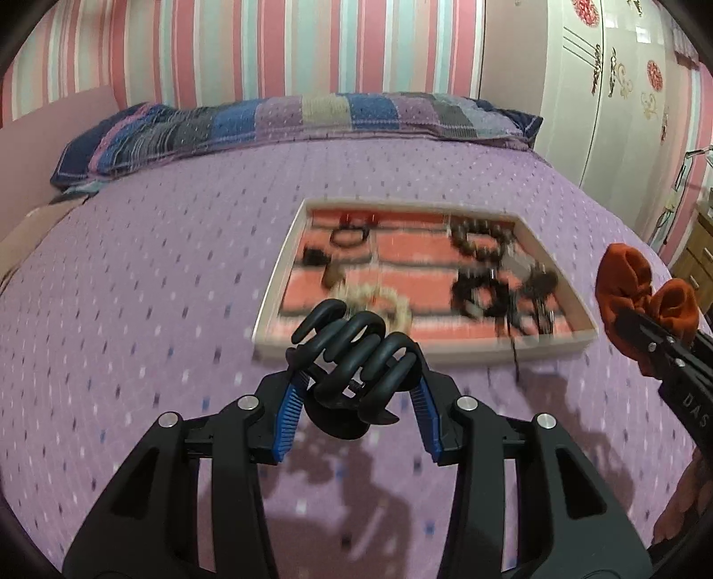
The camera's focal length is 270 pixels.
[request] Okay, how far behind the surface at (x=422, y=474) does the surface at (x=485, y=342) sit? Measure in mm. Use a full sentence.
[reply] Along the optical axis, the surface at (x=485, y=342) is offset behind the surface at (x=422, y=474) by 46 mm.
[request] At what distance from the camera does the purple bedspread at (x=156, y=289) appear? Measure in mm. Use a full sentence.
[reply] The camera depth at the purple bedspread at (x=156, y=289) is 274 mm.
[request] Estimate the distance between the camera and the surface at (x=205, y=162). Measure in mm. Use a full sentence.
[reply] The distance between the lens and the surface at (x=205, y=162) is 684 mm.
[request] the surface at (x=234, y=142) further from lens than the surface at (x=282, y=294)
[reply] Yes
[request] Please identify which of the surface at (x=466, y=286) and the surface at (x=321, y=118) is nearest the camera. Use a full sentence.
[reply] Between the surface at (x=466, y=286) and the surface at (x=321, y=118), the one closer to the camera is the surface at (x=466, y=286).
